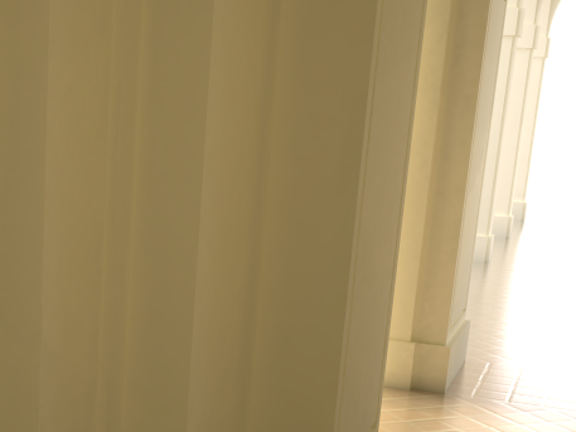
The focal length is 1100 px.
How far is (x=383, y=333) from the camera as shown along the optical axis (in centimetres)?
677

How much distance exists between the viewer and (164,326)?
4787 mm

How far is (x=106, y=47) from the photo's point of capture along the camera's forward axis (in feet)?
14.6

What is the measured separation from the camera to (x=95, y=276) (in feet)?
14.9

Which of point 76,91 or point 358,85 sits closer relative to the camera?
point 76,91

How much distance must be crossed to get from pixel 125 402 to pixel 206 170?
109 centimetres

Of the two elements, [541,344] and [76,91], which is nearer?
[76,91]

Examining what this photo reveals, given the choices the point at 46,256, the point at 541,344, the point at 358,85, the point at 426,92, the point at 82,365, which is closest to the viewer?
the point at 46,256

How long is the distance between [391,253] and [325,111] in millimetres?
1409

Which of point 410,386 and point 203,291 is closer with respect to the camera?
point 203,291

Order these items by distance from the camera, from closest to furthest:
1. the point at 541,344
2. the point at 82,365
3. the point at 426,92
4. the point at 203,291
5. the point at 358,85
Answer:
the point at 82,365 → the point at 203,291 → the point at 358,85 → the point at 426,92 → the point at 541,344

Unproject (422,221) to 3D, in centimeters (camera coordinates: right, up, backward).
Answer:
(116, -6, -990)

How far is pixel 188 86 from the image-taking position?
4.67m

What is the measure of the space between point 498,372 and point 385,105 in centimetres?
571

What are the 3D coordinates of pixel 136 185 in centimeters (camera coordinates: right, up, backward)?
(-65, 13, -477)

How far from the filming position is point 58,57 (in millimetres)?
4068

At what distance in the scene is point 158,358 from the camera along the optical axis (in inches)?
189

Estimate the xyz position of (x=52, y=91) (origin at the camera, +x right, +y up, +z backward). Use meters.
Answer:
(-0.85, 0.45, -4.04)

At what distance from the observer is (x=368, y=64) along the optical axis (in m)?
5.47

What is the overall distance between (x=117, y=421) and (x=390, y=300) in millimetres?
2499

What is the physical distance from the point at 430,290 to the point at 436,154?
46.4 inches

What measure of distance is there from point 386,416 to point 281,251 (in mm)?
3833

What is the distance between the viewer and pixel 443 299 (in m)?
10.0
